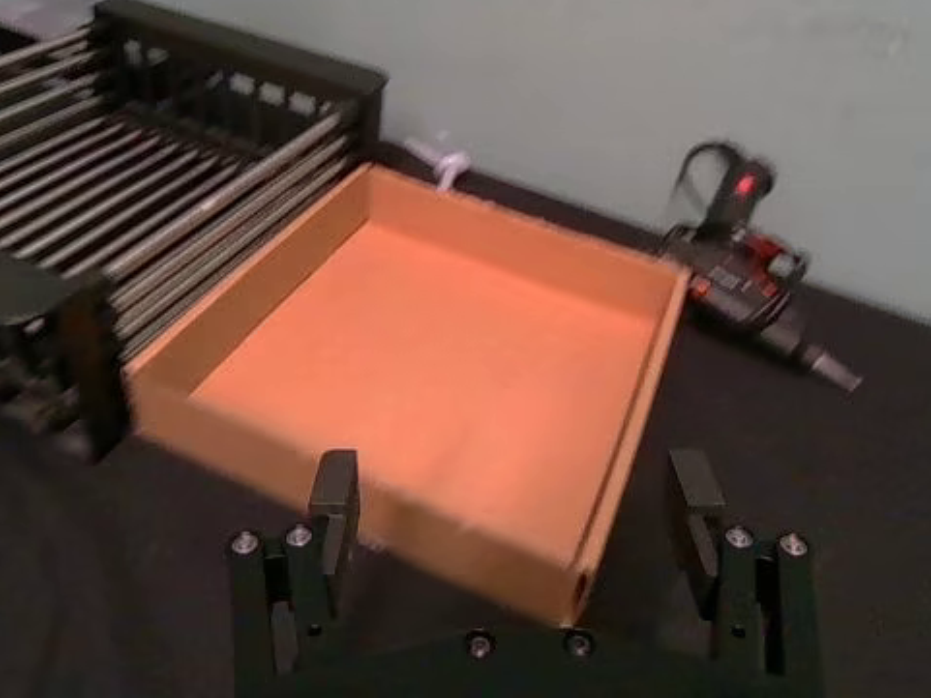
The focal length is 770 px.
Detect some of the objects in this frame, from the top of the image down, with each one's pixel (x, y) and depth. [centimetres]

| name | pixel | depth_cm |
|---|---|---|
| white plastic object | [448, 163] | 51.5 |
| black power drill | [744, 279] | 41.7 |
| orange cardboard box | [492, 374] | 38.1 |

